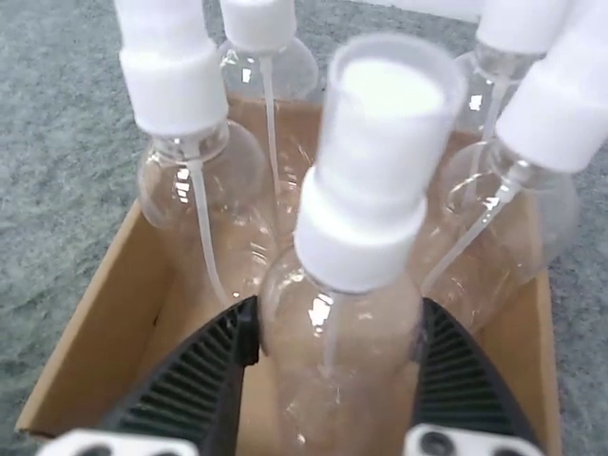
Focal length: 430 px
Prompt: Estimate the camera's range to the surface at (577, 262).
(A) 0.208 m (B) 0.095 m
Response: (A)

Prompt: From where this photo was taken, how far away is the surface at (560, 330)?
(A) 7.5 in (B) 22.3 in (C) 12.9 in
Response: (A)

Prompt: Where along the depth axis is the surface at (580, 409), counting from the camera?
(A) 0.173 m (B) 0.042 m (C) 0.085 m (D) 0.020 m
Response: (A)

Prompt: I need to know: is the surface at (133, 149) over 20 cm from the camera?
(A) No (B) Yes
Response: (B)

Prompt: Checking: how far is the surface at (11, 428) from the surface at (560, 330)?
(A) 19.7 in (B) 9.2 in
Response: (B)

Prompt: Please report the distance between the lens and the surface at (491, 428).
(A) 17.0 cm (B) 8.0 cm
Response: (B)

